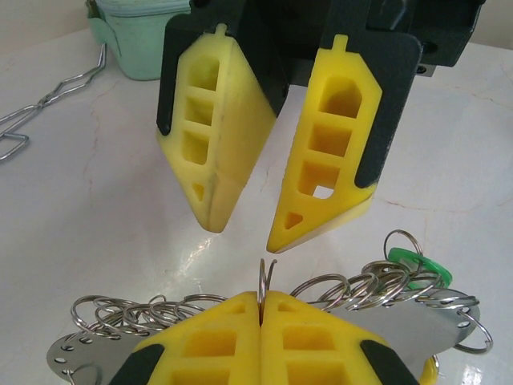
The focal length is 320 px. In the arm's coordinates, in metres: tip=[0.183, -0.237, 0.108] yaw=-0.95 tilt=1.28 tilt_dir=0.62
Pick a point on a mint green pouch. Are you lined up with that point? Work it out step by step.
Mint green pouch: pixel (136, 40)
Where the gripper would land if it went straight down: below the picture
Offset right in the picture: about -0.147 m
Offset up in the picture: about 0.353 m
Picture right, in the arm's axes = (cos(yaw), sin(yaw)) = (cos(-0.95), sin(-0.95)) = (0.582, -0.813)
Picture up, in the arm's axes = (-sin(yaw), cos(yaw)) = (0.813, 0.582)
Move = offset right * picture right + offset up * picture up = -0.147 * (0.582, -0.813) + 0.353 * (0.813, 0.582) = (0.201, 0.325) m
Goal = tip + move = (0.183, -0.237) + (0.201, 0.325) = (0.384, 0.088) m
Distance to move = sqrt(0.201^2 + 0.325^2) = 0.382 m
Lined up (within 0.02 m)? 0.382 >= 0.02, so no
